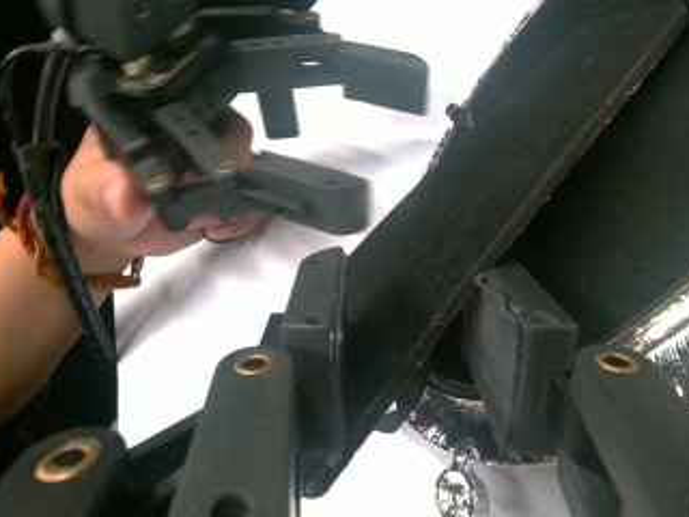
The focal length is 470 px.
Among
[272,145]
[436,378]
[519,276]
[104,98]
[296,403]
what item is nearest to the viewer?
[296,403]

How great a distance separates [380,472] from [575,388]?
9.5 centimetres

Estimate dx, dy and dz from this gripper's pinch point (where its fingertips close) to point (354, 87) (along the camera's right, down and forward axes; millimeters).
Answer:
(-9, -83, 97)

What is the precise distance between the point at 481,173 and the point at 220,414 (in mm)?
82

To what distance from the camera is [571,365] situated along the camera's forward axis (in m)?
0.070

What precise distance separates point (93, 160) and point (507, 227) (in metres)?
0.197

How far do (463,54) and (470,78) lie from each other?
25 millimetres

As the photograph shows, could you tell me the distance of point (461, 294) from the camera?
0.289 ft

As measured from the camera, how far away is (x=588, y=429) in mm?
59

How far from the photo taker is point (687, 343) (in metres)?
0.076

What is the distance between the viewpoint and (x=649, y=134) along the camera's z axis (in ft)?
0.301

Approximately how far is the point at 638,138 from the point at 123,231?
217mm

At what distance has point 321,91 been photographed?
13.17 inches

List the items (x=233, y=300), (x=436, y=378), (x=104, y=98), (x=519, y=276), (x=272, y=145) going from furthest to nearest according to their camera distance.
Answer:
(x=272, y=145)
(x=233, y=300)
(x=104, y=98)
(x=436, y=378)
(x=519, y=276)

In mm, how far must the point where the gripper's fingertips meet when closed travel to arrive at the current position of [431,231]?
15

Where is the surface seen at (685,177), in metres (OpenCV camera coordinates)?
(0.064, -0.015, 0.084)

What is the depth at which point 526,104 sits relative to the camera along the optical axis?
119 mm

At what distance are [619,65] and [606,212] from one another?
0.099 feet

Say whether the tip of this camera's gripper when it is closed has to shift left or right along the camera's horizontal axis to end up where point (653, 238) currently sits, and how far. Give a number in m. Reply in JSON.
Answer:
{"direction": "right", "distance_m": 0.045}

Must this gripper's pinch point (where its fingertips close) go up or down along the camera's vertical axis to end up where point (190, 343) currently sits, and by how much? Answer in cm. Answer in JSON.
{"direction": "down", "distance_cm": 3.9}

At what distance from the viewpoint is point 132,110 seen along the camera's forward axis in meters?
0.194

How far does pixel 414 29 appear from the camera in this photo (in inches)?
11.42

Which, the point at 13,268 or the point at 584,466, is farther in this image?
the point at 13,268

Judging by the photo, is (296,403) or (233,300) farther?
(233,300)

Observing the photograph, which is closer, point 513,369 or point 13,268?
point 513,369

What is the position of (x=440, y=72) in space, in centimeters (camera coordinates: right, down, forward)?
(5.0, -9.7, 24.2)

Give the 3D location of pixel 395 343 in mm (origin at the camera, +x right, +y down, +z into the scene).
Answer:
(10, 17, 91)
